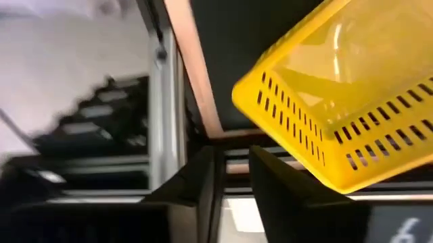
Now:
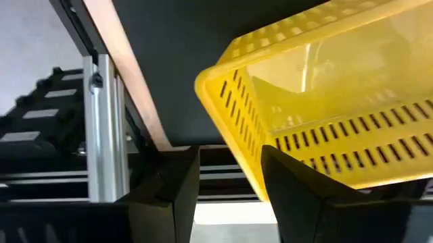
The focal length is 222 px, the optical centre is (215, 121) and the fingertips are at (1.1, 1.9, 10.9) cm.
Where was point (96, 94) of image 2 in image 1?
[160, 70]
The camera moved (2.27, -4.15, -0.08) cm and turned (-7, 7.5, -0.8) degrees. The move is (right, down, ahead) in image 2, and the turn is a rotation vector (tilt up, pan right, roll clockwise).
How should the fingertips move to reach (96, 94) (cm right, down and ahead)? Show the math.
Match in image 1: (160, 70)
Lens distortion: small
Without the rotation = (160, 70) rotated by (7, -7.5, 0.8) degrees = (126, 36)
Parallax in y = 36 - 94 = -58 px
Pixels from centre = 36 - 121 = -85 px
Depth = (focal length × move down - pixels from centre × move ahead) / parallax = (222 × (-4.15) - (-85) × (-0.08)) / (-58) = (-921.3 - 6.8) / (-58) = -928.1 / (-58) = 16.0 cm
Right of the camera = (x - centre x) × depth / focal length = (96 - 215) × 16.0 / 222 = -8.6 cm
Down from the camera = (y - centre y) × depth / focal length = (94 - 121) × 16.0 / 222 = -1.9 cm
Offset = (right, down, depth) - fingertips = (-8.6, -1.9, 16.0) - (1.1, 1.9, 10.9) = (-9.7, -3.8, 5.1) cm
Is that point where the fingertips would close? no
